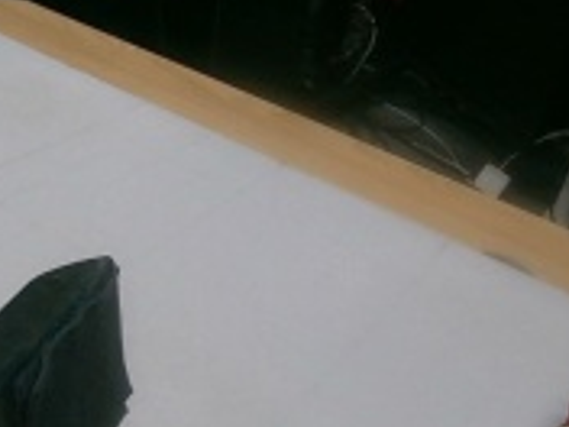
The camera sees pixel column 208, row 308 at a depth of 1.1 ft.
Between pixel column 308, row 396 and pixel column 344, row 95, the more distant from the lens is pixel column 344, row 95.
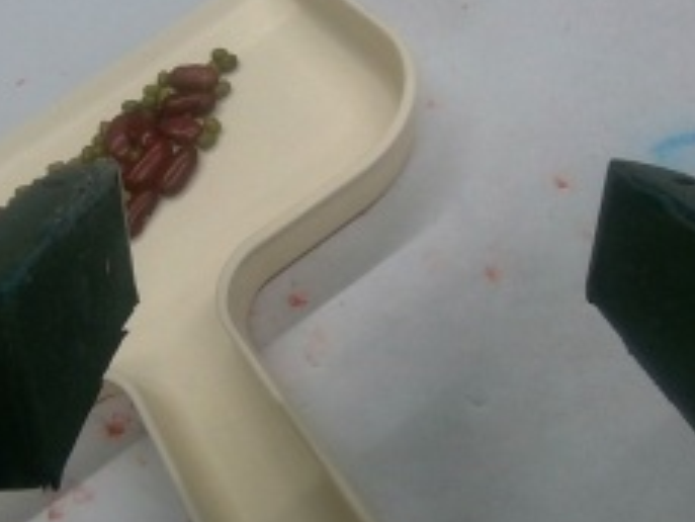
The camera sees the dustpan handle at column 271, row 487 at a depth of 0.4 ft.
Between pixel column 235, row 4 and pixel column 468, row 98, the more distant from the lens is pixel column 235, row 4.
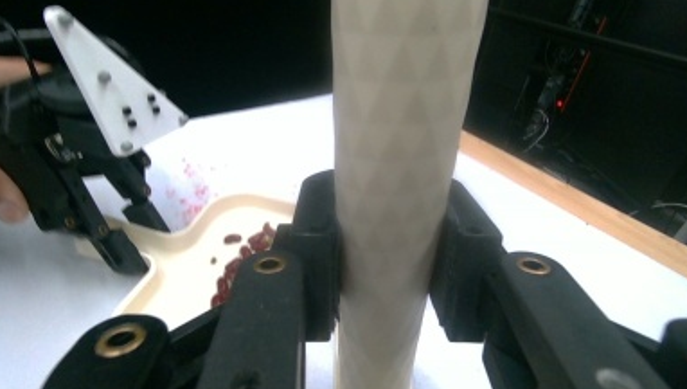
The camera sees pixel column 590, row 134 at a depth of 5.6 ft.
Between pixel column 252, row 242 and the brush handle at column 407, row 157, the more distant from the lens is pixel column 252, row 242.
